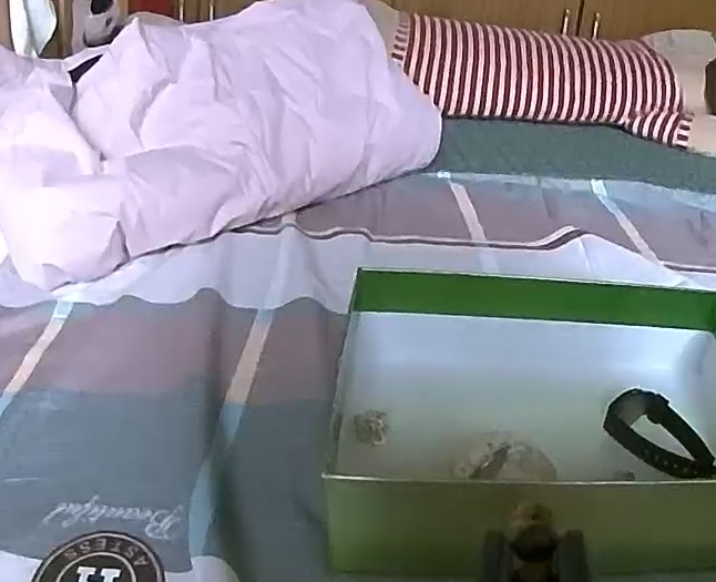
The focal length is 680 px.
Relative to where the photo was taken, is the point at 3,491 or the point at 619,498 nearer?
the point at 619,498

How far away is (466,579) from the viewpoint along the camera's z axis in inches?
13.11

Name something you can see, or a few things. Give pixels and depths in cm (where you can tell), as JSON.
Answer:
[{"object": "black watch", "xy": [666, 435], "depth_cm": 42.0}, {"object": "green box", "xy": [572, 537]}, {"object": "striped plush toy", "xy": [616, 91], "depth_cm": 109.2}, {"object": "crumpled pink quilt", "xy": [194, 141], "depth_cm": 67.8}]

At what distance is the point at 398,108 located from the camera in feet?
2.631

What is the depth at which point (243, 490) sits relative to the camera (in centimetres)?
38.9

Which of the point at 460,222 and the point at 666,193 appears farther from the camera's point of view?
the point at 666,193

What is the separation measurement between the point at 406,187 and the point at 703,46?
0.716 meters

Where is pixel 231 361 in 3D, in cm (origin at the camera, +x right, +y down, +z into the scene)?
(-9.5, 5.0, 50.0)

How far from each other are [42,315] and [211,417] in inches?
9.41

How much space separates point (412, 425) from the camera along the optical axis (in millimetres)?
440

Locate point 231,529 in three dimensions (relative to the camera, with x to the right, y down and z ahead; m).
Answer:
(-0.074, 0.126, 0.354)

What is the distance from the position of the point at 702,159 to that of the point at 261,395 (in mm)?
877

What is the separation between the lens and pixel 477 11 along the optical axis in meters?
1.274

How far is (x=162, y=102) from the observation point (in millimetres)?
689

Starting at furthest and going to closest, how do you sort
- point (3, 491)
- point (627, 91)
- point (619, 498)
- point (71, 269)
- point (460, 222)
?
point (627, 91)
point (460, 222)
point (71, 269)
point (3, 491)
point (619, 498)

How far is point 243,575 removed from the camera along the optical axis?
1.083 ft

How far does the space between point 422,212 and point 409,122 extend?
4.99 inches

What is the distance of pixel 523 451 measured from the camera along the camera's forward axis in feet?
1.274
